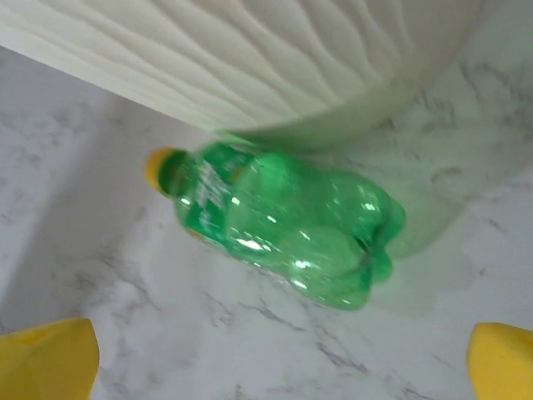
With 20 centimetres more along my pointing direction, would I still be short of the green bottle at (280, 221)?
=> No
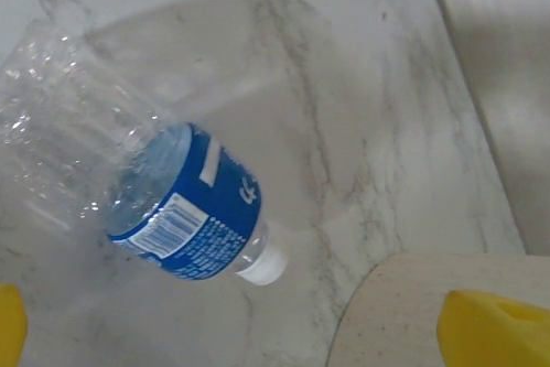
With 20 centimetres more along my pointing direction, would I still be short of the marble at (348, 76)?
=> Yes
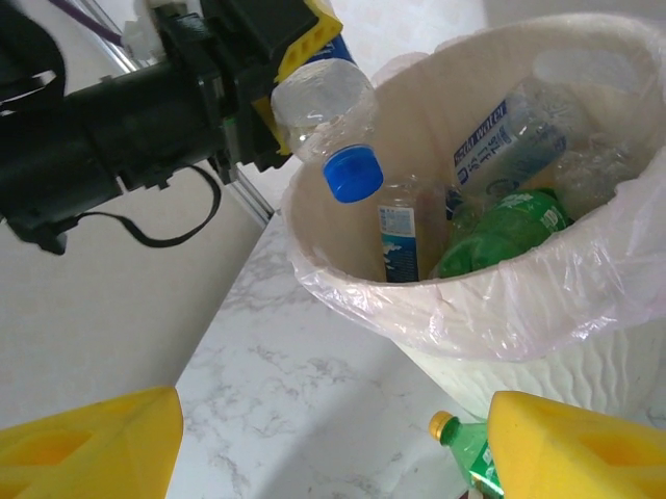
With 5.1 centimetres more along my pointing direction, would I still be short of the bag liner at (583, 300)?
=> Yes
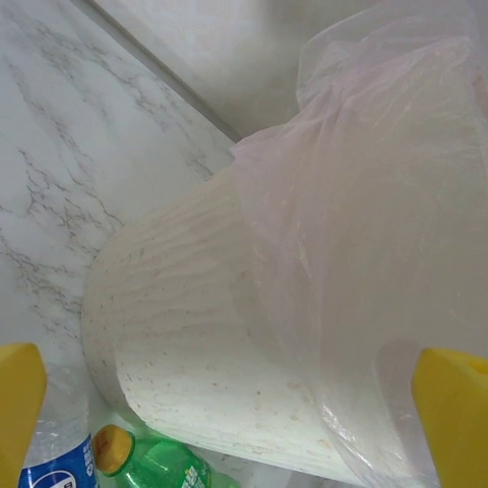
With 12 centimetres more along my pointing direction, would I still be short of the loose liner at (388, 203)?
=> No
